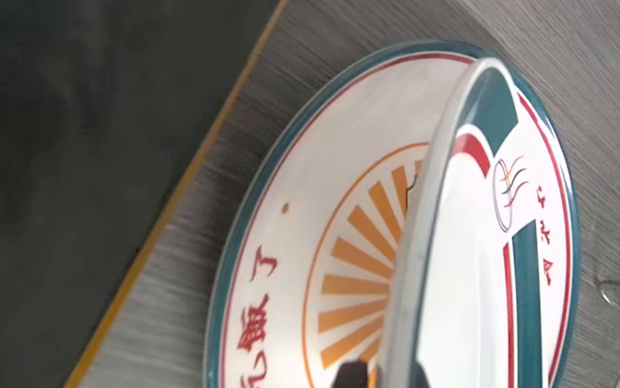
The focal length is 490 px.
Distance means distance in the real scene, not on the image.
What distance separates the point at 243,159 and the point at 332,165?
3.2cm

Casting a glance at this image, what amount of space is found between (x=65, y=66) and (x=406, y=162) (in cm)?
13.2

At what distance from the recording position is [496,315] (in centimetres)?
19.4

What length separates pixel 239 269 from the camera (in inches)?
6.47

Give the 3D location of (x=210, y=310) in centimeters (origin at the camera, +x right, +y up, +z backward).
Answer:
(-2.9, -3.2, -16.5)

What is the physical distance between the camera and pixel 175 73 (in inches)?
4.77

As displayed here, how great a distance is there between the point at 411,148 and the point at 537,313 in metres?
0.087

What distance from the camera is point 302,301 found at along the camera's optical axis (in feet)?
0.616

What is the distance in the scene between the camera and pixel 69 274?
0.377 ft

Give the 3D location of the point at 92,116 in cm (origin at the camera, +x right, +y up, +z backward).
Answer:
(-4.7, 1.7, -11.5)

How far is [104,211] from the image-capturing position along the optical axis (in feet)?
0.384

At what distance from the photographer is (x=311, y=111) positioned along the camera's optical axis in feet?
0.587

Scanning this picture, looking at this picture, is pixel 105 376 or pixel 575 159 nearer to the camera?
pixel 105 376

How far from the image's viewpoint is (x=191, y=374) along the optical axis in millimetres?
181

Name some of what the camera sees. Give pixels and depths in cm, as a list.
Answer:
- orange sunburst (324, 271): 19.3 cm

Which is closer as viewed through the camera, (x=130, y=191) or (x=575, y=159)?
(x=130, y=191)

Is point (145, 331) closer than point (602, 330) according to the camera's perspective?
Yes
